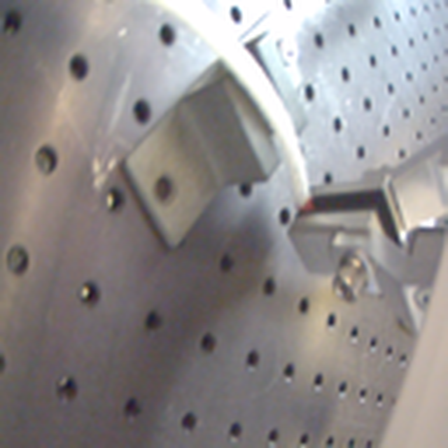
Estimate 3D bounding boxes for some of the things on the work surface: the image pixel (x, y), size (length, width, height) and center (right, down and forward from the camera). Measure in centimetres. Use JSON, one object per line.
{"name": "metal angle bracket", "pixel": [215, 138], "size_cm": [4.5, 2.9, 2.8], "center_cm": [-0.5, -1.8, 12.1]}

